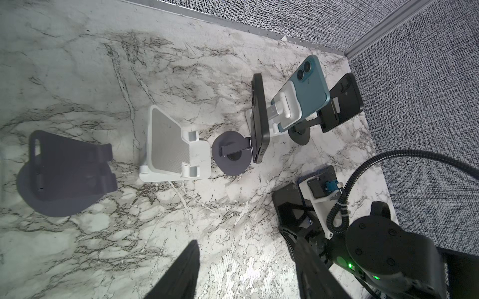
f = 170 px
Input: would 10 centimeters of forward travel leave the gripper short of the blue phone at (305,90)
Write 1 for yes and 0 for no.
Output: 1
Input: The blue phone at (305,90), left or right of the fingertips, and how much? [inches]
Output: right 3.8
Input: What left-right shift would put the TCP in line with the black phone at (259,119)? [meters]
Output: right 0.014
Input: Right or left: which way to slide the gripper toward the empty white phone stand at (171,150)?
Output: left
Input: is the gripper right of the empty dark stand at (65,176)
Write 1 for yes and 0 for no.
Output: 1
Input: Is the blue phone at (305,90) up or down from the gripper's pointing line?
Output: up
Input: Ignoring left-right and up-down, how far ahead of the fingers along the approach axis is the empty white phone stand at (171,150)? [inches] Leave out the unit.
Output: 4.6
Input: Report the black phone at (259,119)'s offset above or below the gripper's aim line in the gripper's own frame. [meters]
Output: up 0.044
